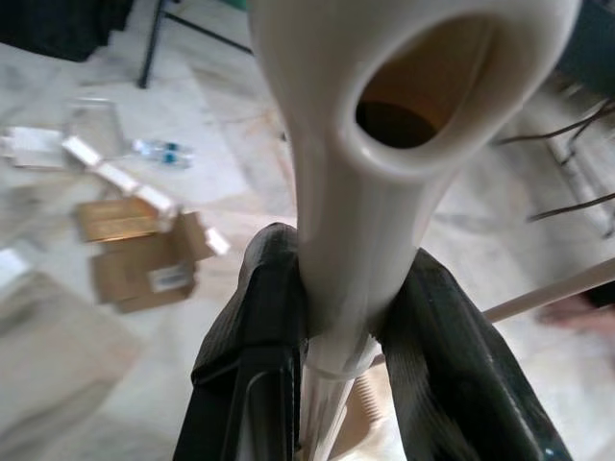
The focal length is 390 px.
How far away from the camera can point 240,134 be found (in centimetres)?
104.0

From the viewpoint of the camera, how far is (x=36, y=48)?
84.4 centimetres

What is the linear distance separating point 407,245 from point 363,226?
0.40 inches

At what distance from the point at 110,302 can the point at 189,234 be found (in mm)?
194

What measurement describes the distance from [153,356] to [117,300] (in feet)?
0.413

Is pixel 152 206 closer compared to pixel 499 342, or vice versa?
pixel 499 342

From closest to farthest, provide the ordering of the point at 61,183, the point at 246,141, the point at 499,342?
the point at 499,342, the point at 61,183, the point at 246,141

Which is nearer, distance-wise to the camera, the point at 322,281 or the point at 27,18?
the point at 322,281

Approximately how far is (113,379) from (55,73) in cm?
67.8

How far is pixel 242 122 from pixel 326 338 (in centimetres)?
104.8

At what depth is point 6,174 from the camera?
0.742 metres

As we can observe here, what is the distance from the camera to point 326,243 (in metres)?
0.064

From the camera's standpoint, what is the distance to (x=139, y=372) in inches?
26.95

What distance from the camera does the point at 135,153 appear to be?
86.2 cm

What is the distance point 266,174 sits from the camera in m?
1.020

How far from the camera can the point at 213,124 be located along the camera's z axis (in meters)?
1.009

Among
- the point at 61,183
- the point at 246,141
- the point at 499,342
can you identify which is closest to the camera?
the point at 499,342

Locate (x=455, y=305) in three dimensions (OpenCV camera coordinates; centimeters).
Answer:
(2.4, 1.3, 6.4)

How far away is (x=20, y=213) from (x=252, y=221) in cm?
45.6

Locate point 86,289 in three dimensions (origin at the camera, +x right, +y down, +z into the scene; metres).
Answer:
(-0.413, 0.116, 0.715)

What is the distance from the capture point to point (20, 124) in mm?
782

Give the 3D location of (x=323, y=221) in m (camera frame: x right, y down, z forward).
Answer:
(0.002, -0.001, 0.062)
